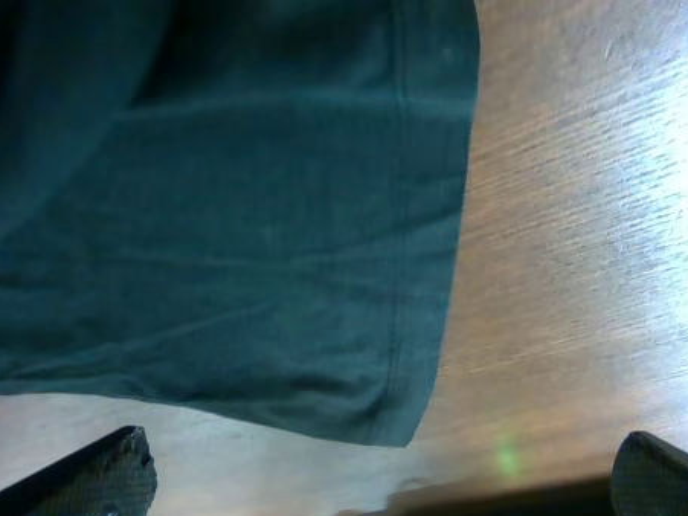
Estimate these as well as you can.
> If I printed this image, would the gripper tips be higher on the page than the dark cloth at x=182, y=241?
no
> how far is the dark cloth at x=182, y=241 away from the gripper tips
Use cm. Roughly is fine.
15 cm
